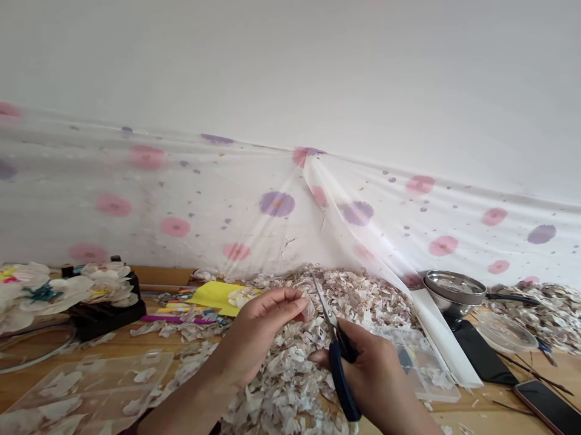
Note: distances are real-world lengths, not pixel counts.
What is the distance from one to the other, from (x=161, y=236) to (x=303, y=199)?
1.393ft

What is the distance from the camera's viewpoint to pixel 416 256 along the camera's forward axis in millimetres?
536

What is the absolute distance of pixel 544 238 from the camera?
18.68 inches

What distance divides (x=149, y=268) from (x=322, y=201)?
55.7 centimetres

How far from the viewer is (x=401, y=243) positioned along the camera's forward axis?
527 mm

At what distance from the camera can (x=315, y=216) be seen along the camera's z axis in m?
0.522

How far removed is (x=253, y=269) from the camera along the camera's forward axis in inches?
24.34

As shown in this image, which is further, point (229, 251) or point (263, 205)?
point (229, 251)

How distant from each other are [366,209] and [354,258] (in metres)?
0.211

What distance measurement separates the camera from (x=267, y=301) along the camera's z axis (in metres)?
0.229

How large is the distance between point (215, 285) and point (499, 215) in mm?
864

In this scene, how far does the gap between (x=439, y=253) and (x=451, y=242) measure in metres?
0.061

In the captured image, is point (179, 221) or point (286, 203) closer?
point (286, 203)

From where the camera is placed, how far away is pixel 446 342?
1.189ft

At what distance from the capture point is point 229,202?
54.2 cm

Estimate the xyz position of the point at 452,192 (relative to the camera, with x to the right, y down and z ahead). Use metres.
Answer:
(0.451, -0.094, 0.455)

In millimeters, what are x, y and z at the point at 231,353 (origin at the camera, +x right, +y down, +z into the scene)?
(-52, 165, 187)

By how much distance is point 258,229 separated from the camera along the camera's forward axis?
0.563 m

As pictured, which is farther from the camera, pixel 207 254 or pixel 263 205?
pixel 207 254

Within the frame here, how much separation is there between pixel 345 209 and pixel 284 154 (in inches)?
9.47

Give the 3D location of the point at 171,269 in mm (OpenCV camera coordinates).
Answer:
(-329, 198, 623)
